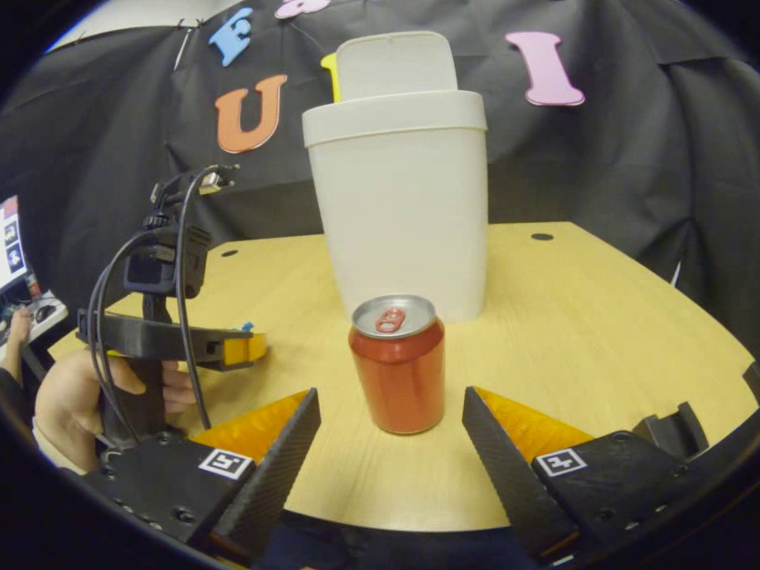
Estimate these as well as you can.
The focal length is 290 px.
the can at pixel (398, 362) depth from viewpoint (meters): 0.168
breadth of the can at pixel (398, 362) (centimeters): 5.7
